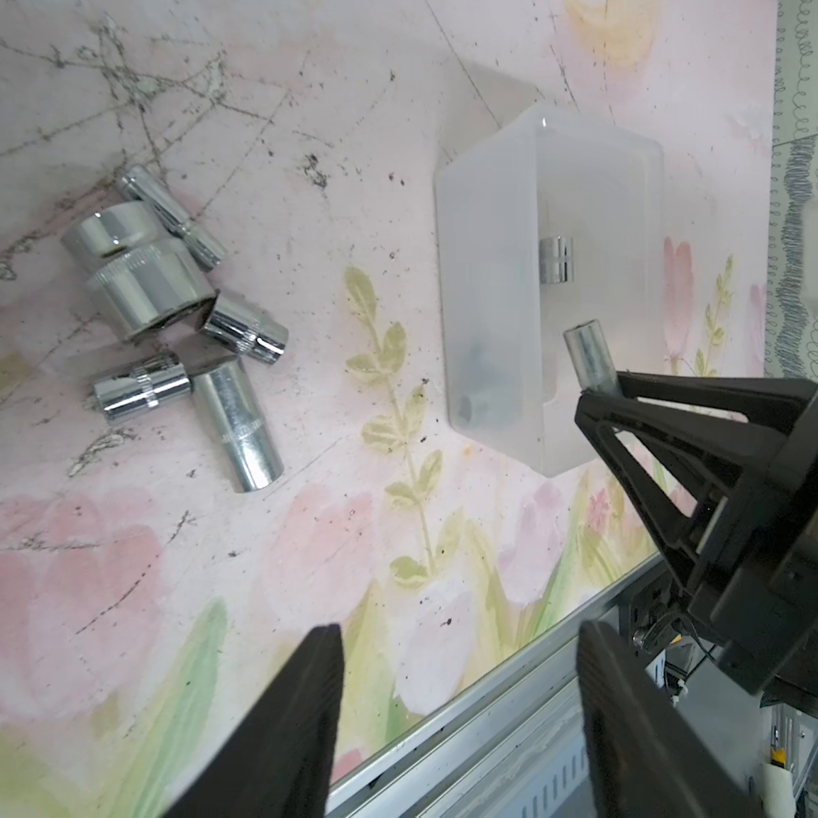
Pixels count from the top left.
Query: To center the chrome socket at (225, 396) on the gripper's axis, what sideways and vertical motion is required, in centimeters?
Result: 8.3 centimetres left and 0.7 centimetres up in the gripper's frame.
Query: Along the gripper's forward direction, how far do the fingertips have left to the chrome socket at (225, 396), in centimeters?
Result: Approximately 8.7 centimetres.
